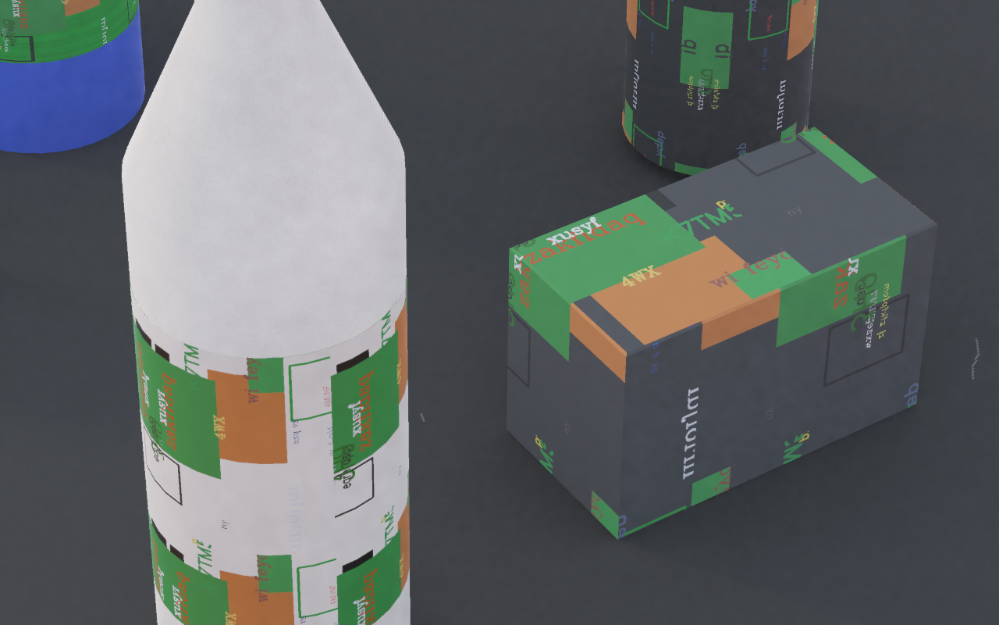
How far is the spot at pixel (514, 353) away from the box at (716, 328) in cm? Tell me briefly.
Looks like 7.8 centimetres.
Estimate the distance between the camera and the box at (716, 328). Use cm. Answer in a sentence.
It's 98.5 centimetres away.
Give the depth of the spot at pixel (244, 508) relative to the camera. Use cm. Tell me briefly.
Approximately 88.4 centimetres.
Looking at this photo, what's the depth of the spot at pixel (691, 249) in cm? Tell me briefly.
About 100.7 centimetres from the camera.
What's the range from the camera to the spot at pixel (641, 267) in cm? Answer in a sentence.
Its depth is about 100.0 centimetres.
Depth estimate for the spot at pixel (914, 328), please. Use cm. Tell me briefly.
Roughly 104.4 centimetres.
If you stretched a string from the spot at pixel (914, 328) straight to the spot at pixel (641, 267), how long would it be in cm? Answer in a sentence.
It's about 10.3 centimetres.
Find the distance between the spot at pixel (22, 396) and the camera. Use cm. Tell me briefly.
Estimated at 106.7 centimetres.
